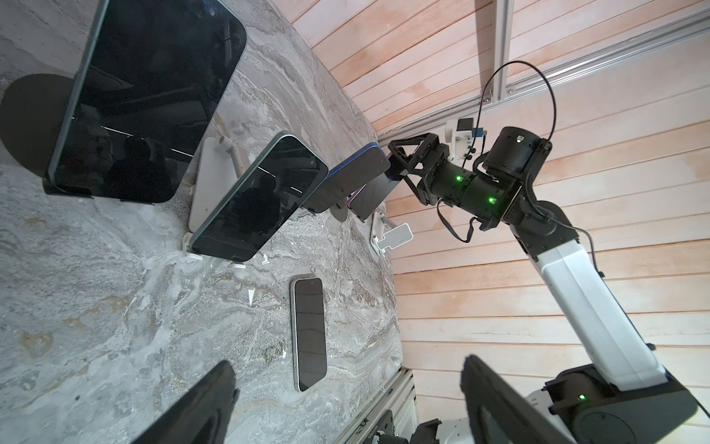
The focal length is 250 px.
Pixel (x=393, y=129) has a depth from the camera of 34.5 inches.
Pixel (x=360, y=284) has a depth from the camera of 22.6 inches.
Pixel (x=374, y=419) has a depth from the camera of 20.3 inches.
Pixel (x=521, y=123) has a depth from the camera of 28.3 inches.
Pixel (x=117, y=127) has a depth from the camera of 6.2 inches.
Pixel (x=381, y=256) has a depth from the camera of 28.3 inches.
